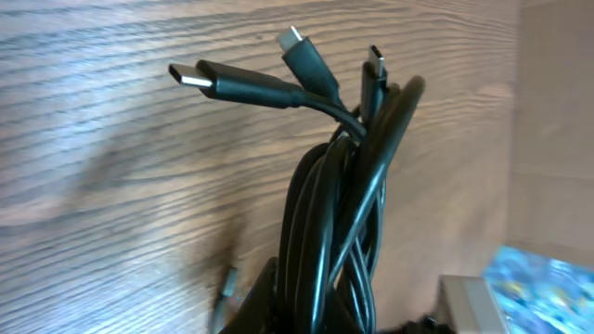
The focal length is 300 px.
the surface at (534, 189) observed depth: 74 cm
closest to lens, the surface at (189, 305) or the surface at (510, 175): The surface at (189, 305)
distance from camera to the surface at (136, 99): 18 cm
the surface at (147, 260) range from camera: 19 cm
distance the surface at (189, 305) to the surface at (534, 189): 84 cm
